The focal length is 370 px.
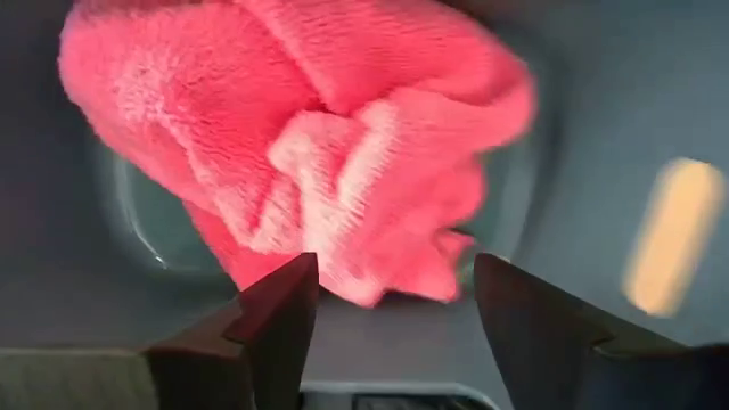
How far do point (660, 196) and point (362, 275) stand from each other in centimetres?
12.6

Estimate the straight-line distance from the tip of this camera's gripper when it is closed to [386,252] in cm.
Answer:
7.0

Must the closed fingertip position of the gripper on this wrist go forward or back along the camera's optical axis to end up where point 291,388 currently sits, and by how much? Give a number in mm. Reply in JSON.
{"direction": "back", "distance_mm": 30}

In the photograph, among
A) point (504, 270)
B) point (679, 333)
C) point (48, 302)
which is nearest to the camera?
point (504, 270)

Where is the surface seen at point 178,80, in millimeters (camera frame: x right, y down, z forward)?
(-64, -43, 124)

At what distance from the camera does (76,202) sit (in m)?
0.19

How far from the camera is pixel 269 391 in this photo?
6.6 centimetres

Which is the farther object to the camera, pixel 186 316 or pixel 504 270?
pixel 186 316

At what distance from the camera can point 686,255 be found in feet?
0.43

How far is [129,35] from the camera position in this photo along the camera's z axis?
116 millimetres

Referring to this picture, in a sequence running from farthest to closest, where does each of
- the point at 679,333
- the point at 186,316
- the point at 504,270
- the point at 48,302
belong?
1. the point at 186,316
2. the point at 48,302
3. the point at 679,333
4. the point at 504,270

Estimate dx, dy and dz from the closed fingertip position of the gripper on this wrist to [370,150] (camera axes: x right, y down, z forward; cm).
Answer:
(-0.9, -4.0, 2.9)

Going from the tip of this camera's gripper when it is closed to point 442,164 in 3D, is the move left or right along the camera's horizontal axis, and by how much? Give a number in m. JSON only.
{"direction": "right", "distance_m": 0.021}

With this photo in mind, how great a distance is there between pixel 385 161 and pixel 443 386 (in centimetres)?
11.1

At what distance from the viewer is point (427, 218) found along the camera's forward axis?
17.7cm

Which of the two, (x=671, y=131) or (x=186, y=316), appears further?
(x=186, y=316)

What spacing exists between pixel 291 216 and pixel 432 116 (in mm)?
72

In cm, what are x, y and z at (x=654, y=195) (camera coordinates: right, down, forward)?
(11.2, -0.5, 14.2)

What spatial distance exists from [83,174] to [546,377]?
0.23 metres

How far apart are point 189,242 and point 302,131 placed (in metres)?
0.12

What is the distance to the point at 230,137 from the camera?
0.14m

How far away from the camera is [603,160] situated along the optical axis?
6.47 inches

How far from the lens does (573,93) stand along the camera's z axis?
0.564 feet

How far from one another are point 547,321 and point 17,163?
208 millimetres

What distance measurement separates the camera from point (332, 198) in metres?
0.15

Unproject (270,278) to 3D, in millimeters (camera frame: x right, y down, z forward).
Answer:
(-22, 16, 85)
